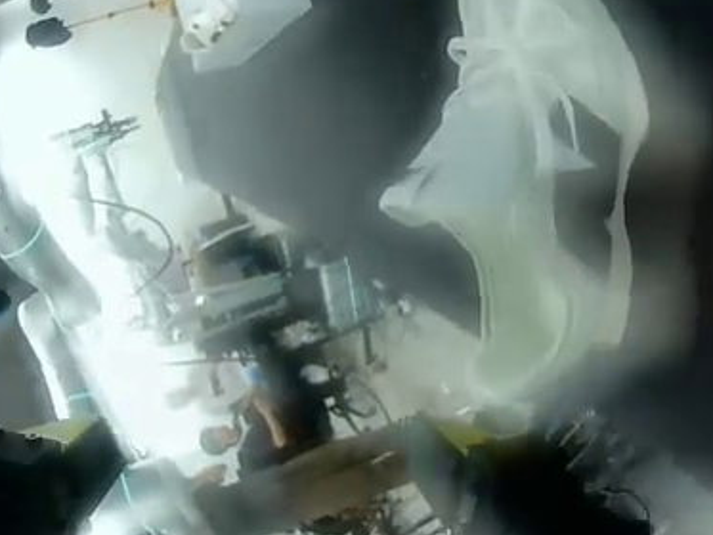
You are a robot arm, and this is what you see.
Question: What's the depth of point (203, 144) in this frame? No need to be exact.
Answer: 1.4 m

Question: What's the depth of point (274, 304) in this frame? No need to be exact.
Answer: 2.4 m

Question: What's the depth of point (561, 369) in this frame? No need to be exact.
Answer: 0.2 m

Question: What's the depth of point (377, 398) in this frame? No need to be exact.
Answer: 2.8 m

